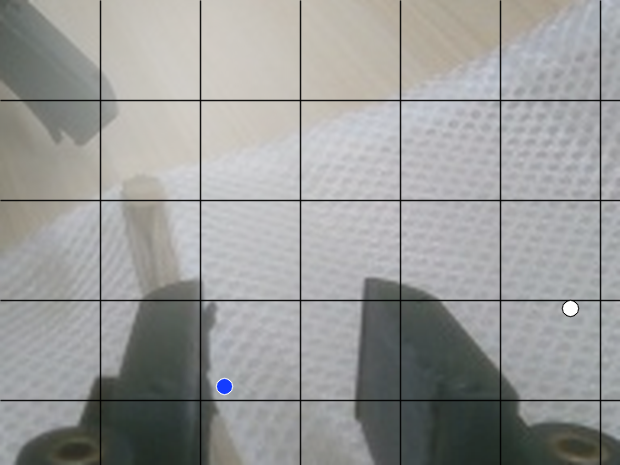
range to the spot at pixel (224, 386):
16.5 centimetres.
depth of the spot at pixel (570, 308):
17.2 centimetres.
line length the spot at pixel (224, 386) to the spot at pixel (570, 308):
8.3 centimetres.
